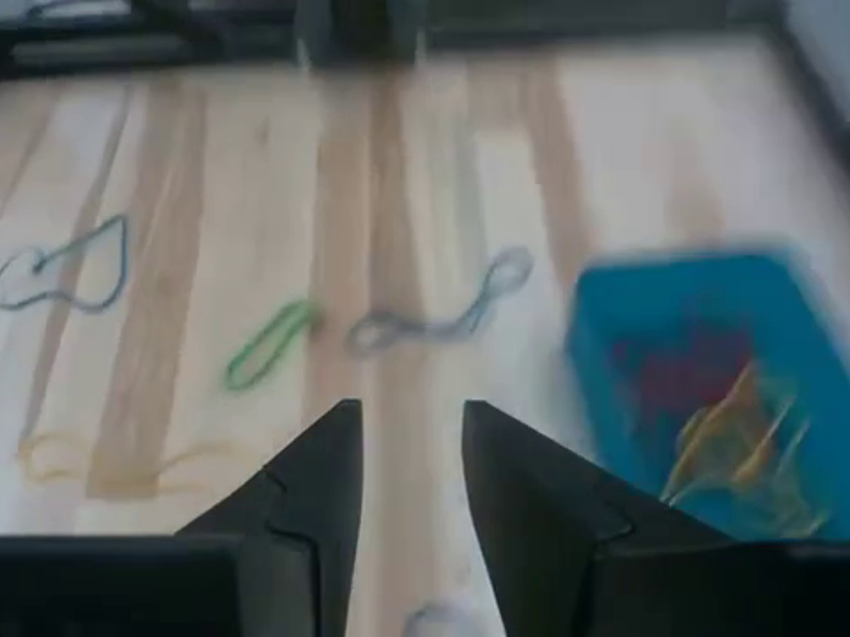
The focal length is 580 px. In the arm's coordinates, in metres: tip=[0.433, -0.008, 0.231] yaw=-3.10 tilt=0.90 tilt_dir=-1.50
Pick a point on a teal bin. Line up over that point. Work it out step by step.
Teal bin: pixel (695, 315)
Going straight down, the gripper lands at: (396, 582)
Gap right in the image ~ 0.200 m
Gap up in the image ~ 0.155 m
Image right, in the arm's axes = (cos(yaw), sin(yaw)) = (cos(-3.10), sin(-3.10)) = (-0.999, -0.042)
Image up, in the arm's axes = (-sin(yaw), cos(yaw)) = (0.042, -0.999)
Move = gap right * image right + gap up * image up = 0.200 * (-0.999, -0.042) + 0.155 * (0.042, -0.999) = (-0.193, -0.163) m
Target = tip + move = (0.433, -0.008) + (-0.193, -0.163) = (0.240, -0.171) m
Length of the move = sqrt((-0.193)**2 + (-0.163)**2) = 0.253 m
Lined up before moving (within 0.02 m)? 0.253 >= 0.02, so no
